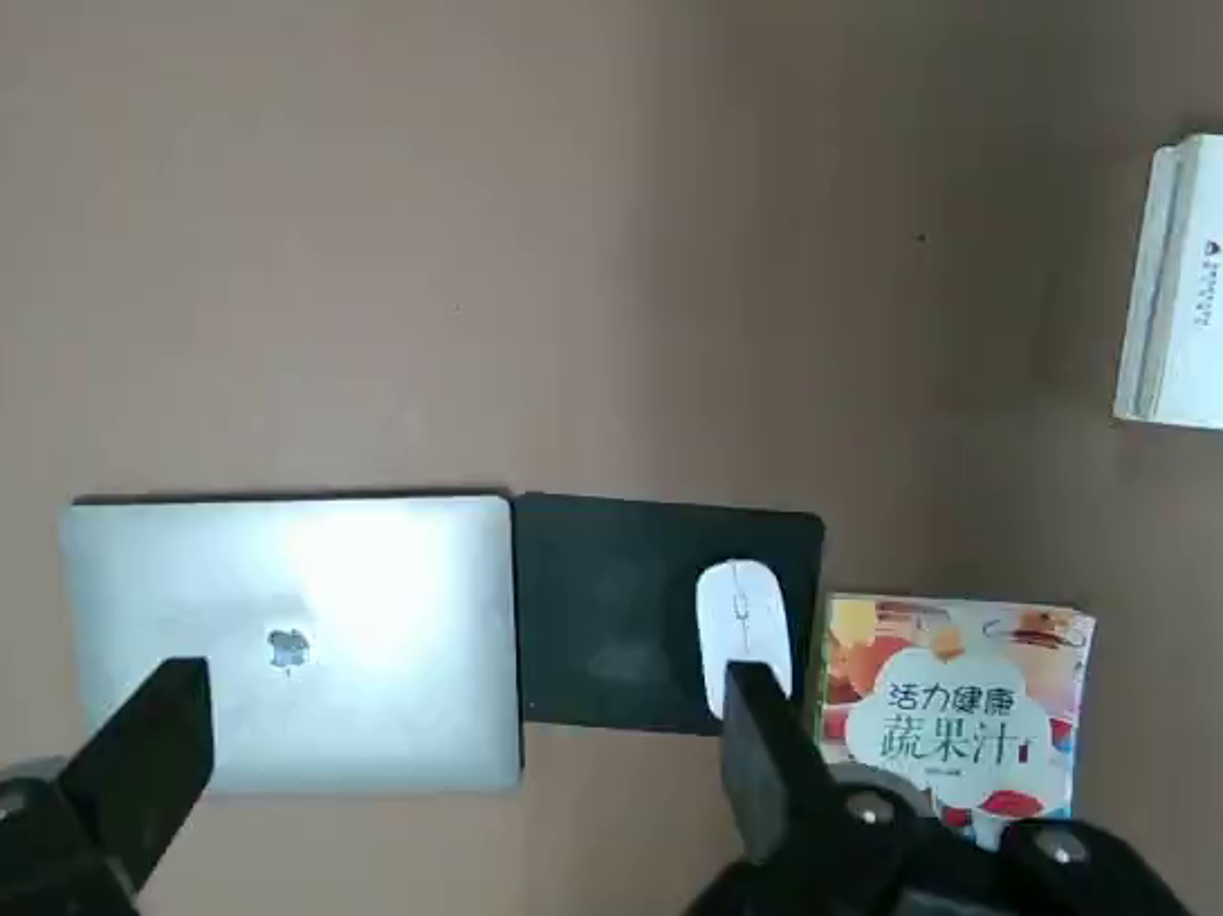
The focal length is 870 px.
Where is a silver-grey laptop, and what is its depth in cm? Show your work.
Pixel: (353, 623)
Endpoints: (77, 651), (514, 642)
Size in the image = √((514 - 77)² + (651 - 642)²) = 437 px
True size ≈ 30.4 cm
Depth = focal length · true size / size in the image = 870 · 30.4 / 437 = 60.5 cm
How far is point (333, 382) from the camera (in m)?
0.576
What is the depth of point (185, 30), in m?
0.548
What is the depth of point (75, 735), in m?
0.616
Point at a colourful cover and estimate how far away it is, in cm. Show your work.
Pixel: (948, 692)
Endpoints: (817, 703), (1075, 733)
Size in the image = √((1075 - 817)² + (733 - 703)²) = 260 px
True size ≈ 17.4 cm
Depth = focal length · true size / size in the image = 870 · 17.4 / 260 = 58.2 cm
